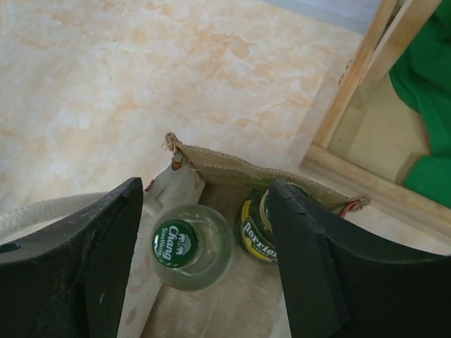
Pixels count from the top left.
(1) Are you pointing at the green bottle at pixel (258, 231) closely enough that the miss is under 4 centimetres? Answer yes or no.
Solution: no
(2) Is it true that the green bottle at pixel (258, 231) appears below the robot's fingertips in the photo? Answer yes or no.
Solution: yes
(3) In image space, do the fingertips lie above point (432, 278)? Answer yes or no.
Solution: yes
